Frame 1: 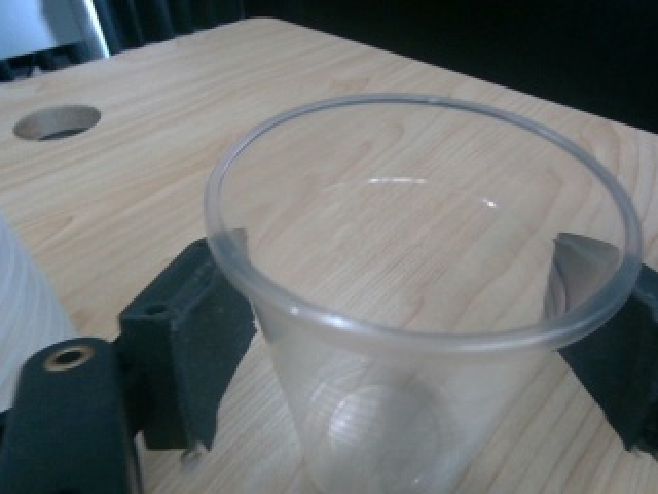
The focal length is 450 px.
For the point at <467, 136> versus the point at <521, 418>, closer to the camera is the point at <467, 136>.
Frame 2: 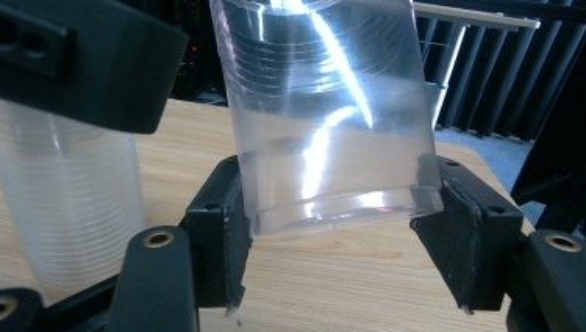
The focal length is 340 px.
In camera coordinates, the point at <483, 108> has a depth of 205.0cm.
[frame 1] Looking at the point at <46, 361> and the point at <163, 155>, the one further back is the point at <163, 155>.
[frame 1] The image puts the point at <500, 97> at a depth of 32.3cm.
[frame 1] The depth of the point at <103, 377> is 6.4cm.
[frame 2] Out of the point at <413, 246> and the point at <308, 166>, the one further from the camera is the point at <413, 246>.
